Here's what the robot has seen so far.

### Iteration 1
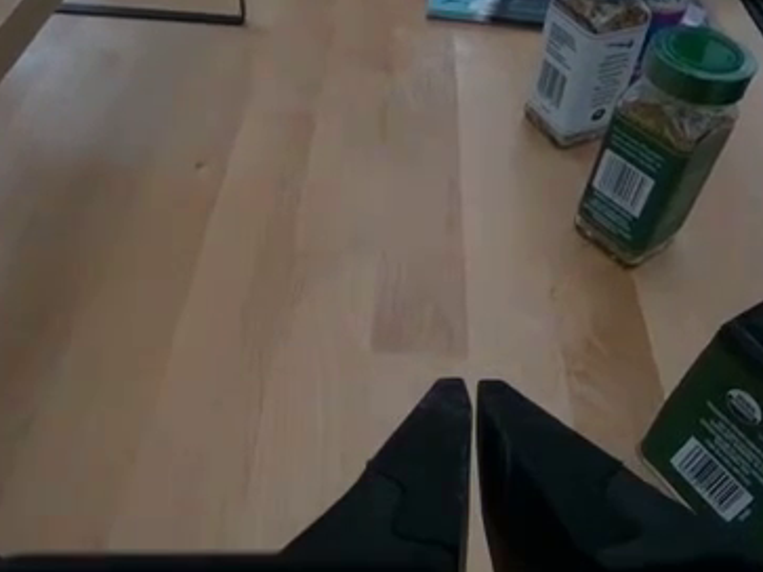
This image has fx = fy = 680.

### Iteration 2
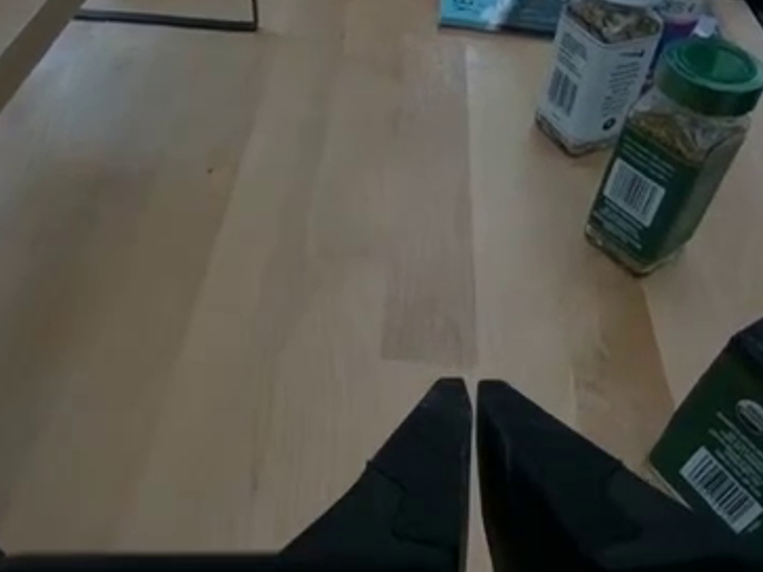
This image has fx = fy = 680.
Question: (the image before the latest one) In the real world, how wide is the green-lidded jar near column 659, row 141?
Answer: around 2.0 inches

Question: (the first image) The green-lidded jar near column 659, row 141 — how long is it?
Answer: around 4.3 inches

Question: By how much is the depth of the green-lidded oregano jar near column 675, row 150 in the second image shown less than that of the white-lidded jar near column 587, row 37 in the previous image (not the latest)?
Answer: 2.5 inches

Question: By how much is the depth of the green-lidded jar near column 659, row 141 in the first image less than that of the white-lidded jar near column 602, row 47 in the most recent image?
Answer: 2.5 inches

